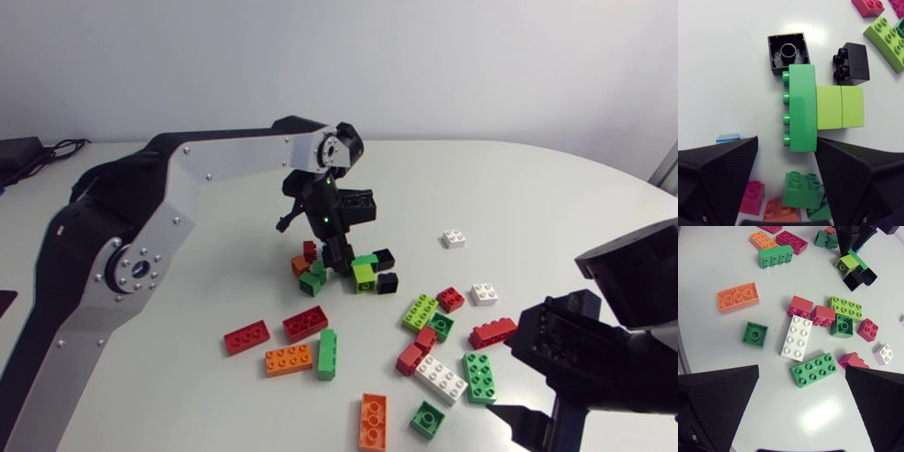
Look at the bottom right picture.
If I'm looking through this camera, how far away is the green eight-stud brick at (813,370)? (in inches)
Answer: The depth is 7.8 inches.
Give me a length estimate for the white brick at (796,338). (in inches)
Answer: Estimated 2.5 inches.
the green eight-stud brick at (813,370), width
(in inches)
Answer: It's about 1.2 inches across.
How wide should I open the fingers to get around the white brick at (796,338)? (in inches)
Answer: Close to 1.2 inches.
